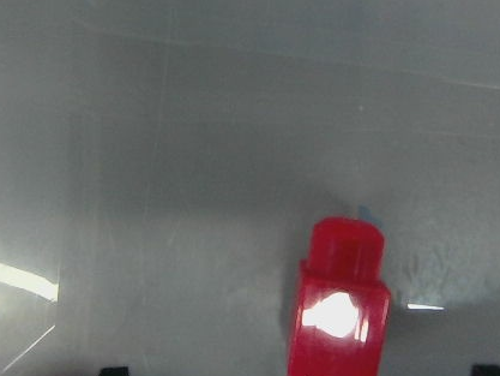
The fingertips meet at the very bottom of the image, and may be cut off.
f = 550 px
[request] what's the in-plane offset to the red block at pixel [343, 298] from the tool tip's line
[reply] right: 1.7 centimeters, up: 1.1 centimeters
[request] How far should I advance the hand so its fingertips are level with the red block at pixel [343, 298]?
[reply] 3.5 centimeters
